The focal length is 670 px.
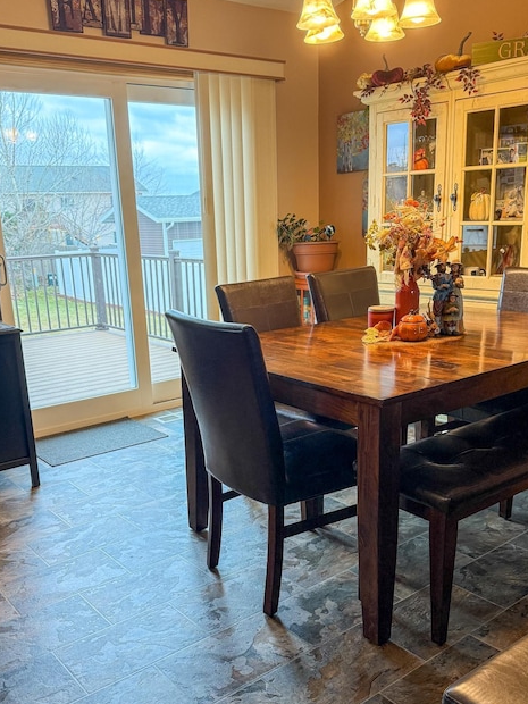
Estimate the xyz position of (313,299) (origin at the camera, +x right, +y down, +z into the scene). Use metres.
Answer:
(0.24, -0.25, 3.21)

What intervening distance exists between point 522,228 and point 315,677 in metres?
2.57

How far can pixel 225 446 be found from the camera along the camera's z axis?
209 centimetres

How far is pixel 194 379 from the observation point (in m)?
2.10

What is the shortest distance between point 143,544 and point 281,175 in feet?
9.94

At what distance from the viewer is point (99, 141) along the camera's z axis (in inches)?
157

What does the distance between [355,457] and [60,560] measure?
3.95 ft

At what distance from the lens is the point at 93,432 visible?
4008mm

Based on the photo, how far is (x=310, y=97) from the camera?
4.87m

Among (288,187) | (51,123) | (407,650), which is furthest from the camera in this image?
(288,187)

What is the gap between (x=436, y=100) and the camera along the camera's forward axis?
3786mm

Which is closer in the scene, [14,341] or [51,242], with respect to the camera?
[14,341]

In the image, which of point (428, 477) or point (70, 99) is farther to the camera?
point (70, 99)

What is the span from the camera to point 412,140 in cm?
395

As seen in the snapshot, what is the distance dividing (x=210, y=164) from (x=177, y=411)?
1.61 metres

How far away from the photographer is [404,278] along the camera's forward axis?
2.55 metres

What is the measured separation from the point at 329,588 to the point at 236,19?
11.8 ft

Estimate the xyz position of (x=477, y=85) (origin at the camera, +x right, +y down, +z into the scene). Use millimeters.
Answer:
(1089, -1354, 3578)

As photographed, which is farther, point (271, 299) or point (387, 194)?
point (387, 194)

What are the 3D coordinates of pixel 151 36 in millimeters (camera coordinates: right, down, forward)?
(-652, -1810, 3995)

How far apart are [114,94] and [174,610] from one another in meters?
3.03

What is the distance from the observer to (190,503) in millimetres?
2689

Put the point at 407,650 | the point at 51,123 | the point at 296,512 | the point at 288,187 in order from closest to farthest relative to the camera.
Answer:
the point at 407,650, the point at 296,512, the point at 51,123, the point at 288,187
